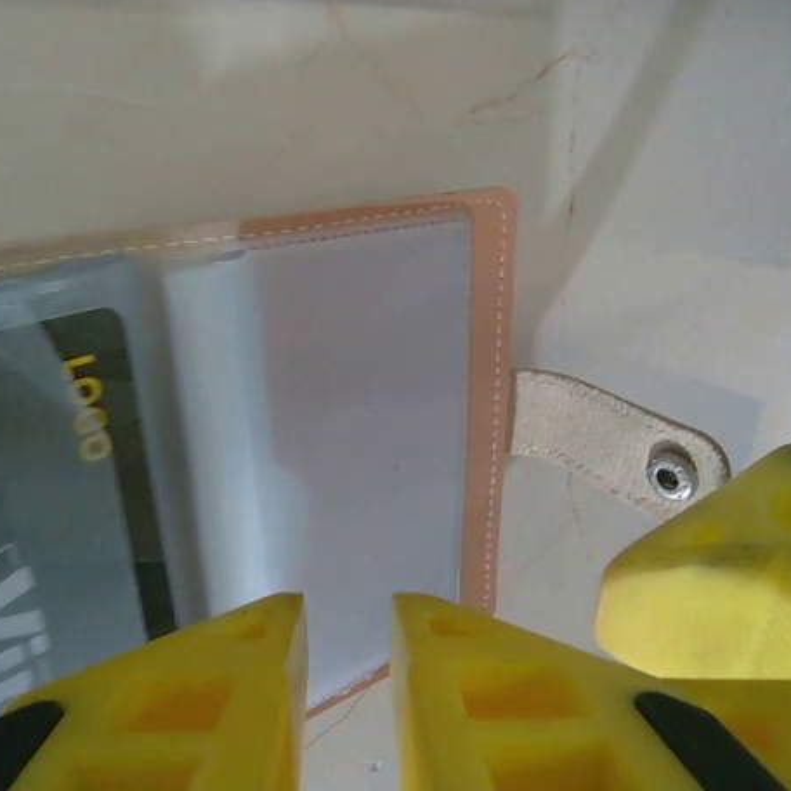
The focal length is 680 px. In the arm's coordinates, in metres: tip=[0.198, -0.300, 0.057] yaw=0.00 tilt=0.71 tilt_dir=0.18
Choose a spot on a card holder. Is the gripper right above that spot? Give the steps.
Card holder: at (320, 356)
Where the gripper would land: (228, 533)
Error right in the picture: about 0.023 m
Error up in the picture: about 0.026 m
Picture right, in the arm's axes = (cos(yaw), sin(yaw)) = (cos(0.00), sin(0.00)) = (1.000, 0.000)
Picture up, in the arm's axes = (-sin(yaw), cos(yaw)) = (0.000, 1.000)
Move = error right * picture right + error up * picture up = 0.023 * (1.000, 0.000) + 0.026 * (0.000, 1.000) = (0.023, 0.026) m
New position = tip + move = (0.198, -0.300) + (0.023, 0.026) = (0.221, -0.274) m
Length of the move = sqrt(0.023^2 + 0.026^2) = 0.035 m
Lined up (within 0.02 m)? 0.035 >= 0.02, so no
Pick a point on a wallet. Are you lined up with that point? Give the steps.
Wallet: at (65, 451)
Where the gripper would land: (228, 533)
Error right in the picture: about -0.026 m
Error up in the picture: about 0.025 m
Picture right, in the arm's axes = (cos(yaw), sin(yaw)) = (cos(0.00), sin(0.00)) = (1.000, 0.000)
Picture up, in the arm's axes = (-sin(yaw), cos(yaw)) = (0.000, 1.000)
Move = error right * picture right + error up * picture up = -0.026 * (1.000, 0.000) + 0.025 * (0.000, 1.000) = (-0.026, 0.025) m
New position = tip + move = (0.198, -0.300) + (-0.026, 0.025) = (0.172, -0.275) m
Length of the move = sqrt((-0.026)^2 + 0.025^2) = 0.036 m
Lined up (within 0.02 m)? 0.036 >= 0.02, so no
